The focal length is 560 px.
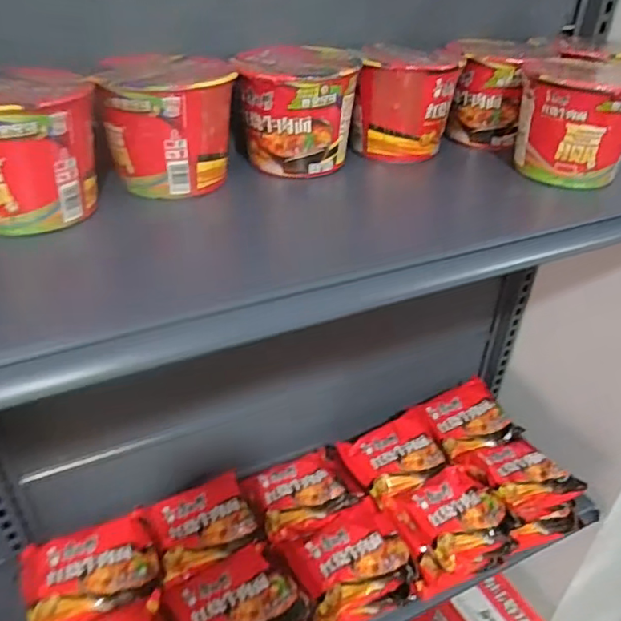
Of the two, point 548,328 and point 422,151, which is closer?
point 422,151

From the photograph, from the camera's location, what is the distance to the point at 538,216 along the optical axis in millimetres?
644

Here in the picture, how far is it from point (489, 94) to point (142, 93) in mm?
403

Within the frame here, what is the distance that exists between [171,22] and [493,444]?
2.550 feet

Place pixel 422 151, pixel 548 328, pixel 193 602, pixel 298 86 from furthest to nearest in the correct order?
pixel 548 328, pixel 193 602, pixel 422 151, pixel 298 86

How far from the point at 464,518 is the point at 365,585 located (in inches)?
6.67

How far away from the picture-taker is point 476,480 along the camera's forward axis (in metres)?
0.85

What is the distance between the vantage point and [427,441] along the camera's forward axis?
90.8cm

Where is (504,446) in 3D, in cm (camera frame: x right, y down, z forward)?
(32.5, 22.8, 93.6)

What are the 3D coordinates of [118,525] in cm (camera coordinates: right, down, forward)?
(-27.5, 30.8, 80.4)

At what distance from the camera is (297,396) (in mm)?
1085

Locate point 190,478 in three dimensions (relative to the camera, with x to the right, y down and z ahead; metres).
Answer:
(-0.212, 0.298, 0.992)

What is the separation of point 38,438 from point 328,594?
450 millimetres

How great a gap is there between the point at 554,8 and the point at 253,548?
851 millimetres

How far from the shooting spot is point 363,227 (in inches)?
26.29

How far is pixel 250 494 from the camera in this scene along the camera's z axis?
0.87 m

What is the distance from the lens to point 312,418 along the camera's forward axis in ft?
3.59

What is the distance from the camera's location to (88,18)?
610 mm

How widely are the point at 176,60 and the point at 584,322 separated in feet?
2.51

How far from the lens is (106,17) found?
0.62 metres

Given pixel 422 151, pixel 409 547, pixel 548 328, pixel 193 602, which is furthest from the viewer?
pixel 548 328

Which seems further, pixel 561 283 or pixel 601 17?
pixel 561 283

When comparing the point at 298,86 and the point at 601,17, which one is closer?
the point at 298,86
